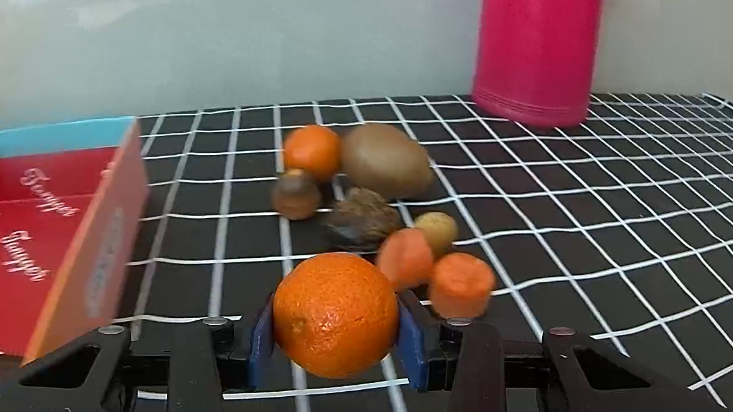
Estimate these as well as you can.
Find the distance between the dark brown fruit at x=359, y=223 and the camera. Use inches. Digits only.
10.3
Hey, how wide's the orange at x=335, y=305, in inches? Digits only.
1.4
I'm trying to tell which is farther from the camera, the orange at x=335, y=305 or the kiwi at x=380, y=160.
kiwi
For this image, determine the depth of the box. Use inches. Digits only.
10.1
